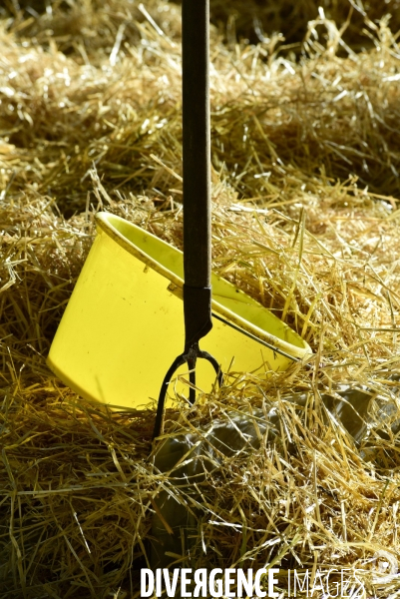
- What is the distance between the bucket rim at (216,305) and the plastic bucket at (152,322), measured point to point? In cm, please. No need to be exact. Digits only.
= 10
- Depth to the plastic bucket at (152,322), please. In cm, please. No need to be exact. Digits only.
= 158
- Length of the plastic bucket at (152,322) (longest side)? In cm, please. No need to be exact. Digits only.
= 30
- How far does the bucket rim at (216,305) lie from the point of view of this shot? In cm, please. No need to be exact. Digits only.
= 153
